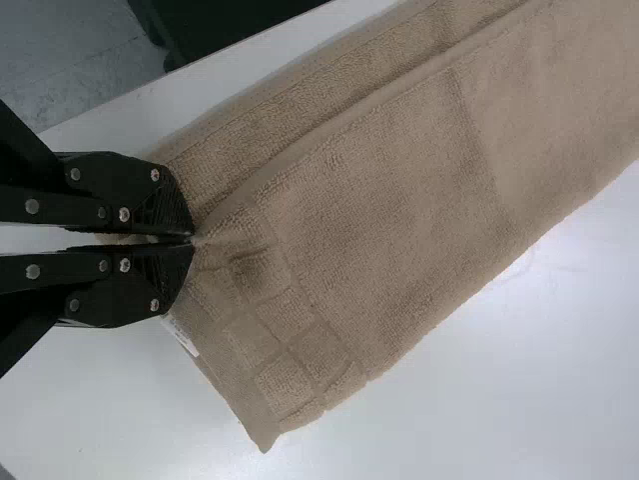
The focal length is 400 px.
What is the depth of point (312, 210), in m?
0.214
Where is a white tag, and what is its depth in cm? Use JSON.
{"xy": [170, 322], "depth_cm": 19.7}
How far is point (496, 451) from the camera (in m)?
0.319
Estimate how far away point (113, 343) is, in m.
0.201
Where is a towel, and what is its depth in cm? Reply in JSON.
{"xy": [366, 187], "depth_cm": 22.6}
